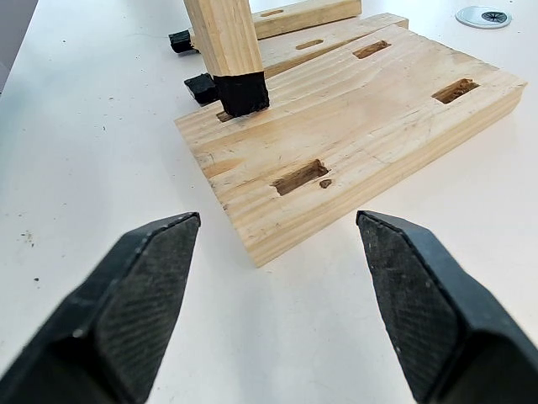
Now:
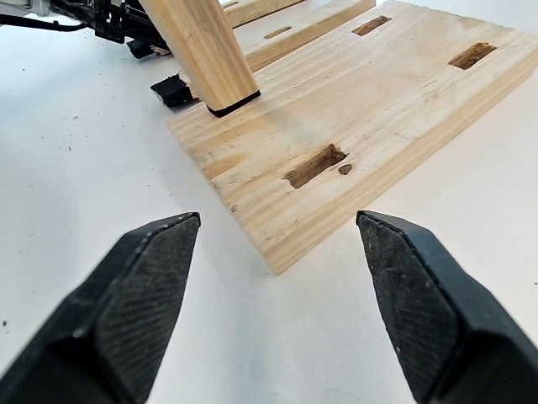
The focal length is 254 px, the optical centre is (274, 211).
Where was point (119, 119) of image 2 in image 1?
[152, 107]
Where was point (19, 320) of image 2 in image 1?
[49, 279]
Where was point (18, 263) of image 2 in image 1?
[51, 228]
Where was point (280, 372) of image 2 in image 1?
[265, 357]
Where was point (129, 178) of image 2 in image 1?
[156, 167]
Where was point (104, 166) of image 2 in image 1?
[134, 151]
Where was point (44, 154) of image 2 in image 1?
[80, 130]
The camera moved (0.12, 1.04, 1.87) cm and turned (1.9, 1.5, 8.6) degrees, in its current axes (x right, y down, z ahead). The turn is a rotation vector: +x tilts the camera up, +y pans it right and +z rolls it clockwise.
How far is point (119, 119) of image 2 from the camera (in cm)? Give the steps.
Match in image 1: (152, 107)
Lens distortion: small
Corrected for the turn = (152, 107) rotated by (-1.9, -1.5, -8.6) degrees = (132, 135)
Parallax in y = 135 - 119 = 16 px
Pixels from centre = 135 - 211 = -76 px
Depth = (focal length * move down - pixels from centre * move ahead) / parallax = (254 * 1.04 - (-76) * 1.87) / 16 = (264.16 - (-142.12)) / 16 = 406.28 / 16 = 25.4 cm
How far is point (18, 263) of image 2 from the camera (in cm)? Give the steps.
Match in image 1: (51, 228)
Lens distortion: small
Corrected for the turn = (51, 228) rotated by (-1.9, -1.5, -8.6) degrees = (44, 272)
Parallax in x = 44 - 18 = 26 px
Pixels from centre = 44 - 274 = -230 px
Depth = (focal length * move right - pixels from centre * move ahead) / parallax = (254 * 0.12 - (-230) * 1.87) / 26 = (30.48 - (-430.1)) / 26 = 460.58 / 26 = 17.7 cm
